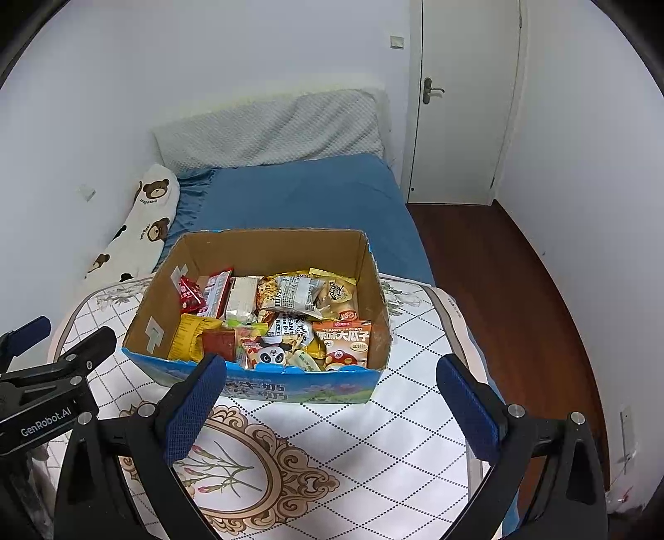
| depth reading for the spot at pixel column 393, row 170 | 67.4 in |
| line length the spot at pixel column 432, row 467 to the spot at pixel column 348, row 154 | 64.5 in |
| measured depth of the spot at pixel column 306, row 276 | 17.5 in |
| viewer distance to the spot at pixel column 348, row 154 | 59.1 in |
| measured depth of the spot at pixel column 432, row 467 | 10.3 in |
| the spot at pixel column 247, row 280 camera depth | 17.4 in |
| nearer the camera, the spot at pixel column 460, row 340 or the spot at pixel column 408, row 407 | the spot at pixel column 408, row 407 |
